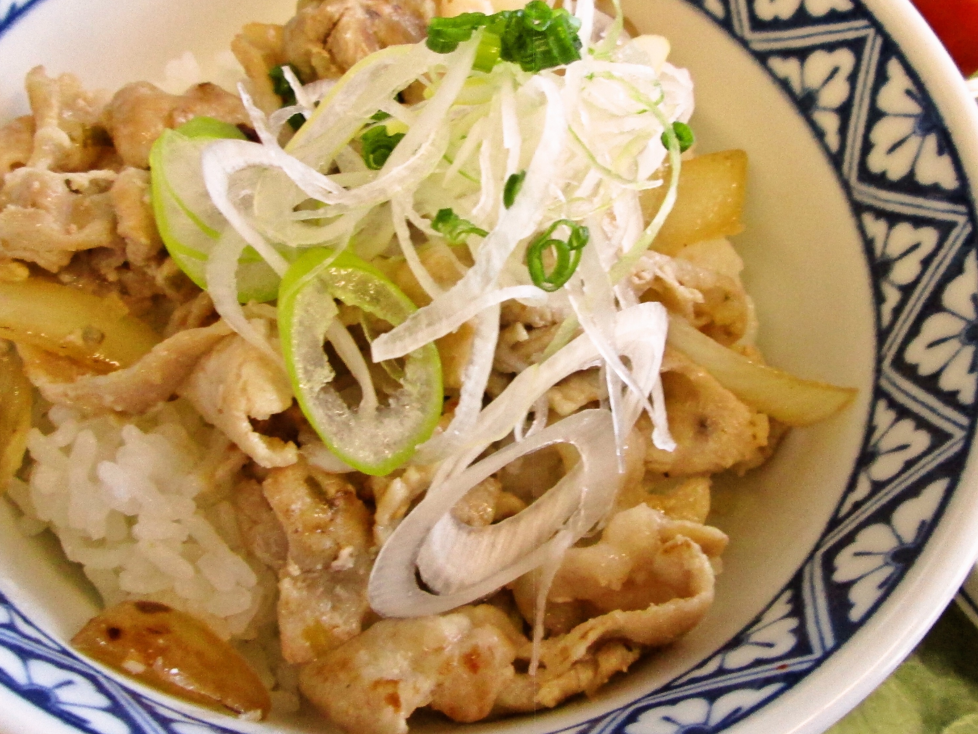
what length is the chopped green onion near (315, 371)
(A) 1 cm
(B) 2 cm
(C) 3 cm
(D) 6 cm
(C)
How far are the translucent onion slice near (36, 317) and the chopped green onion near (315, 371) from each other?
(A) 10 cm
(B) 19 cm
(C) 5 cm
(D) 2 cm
(C)
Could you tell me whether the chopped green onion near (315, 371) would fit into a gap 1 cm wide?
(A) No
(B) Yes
(A)
